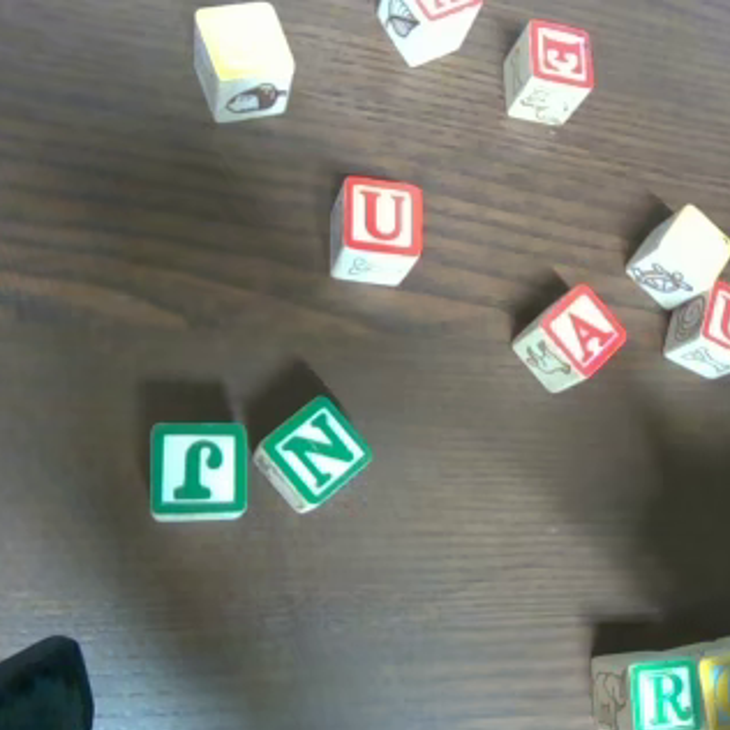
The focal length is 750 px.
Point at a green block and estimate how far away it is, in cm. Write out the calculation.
Position in the image: (197, 451)
Opposite edges: (151, 472), (246, 472)
Span in the image = 246 - 151 = 95 px
Actual span ≈ 3.0 cm
Distance from the camera = focal length × actual span / span in the image = 750 × 3.0 / 95 = 23.7 cm
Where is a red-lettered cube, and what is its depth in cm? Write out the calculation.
Position in the image: (377, 222)
Opposite edges: (376, 181), (376, 282)
Span in the image = 282 - 181 = 101 px
Actual span ≈ 3.9 cm
Distance from the camera = focal length × actual span / span in the image = 750 × 3.9 / 101 = 29.0 cm
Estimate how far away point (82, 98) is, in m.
0.290
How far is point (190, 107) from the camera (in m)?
0.303
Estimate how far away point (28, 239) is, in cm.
27.3
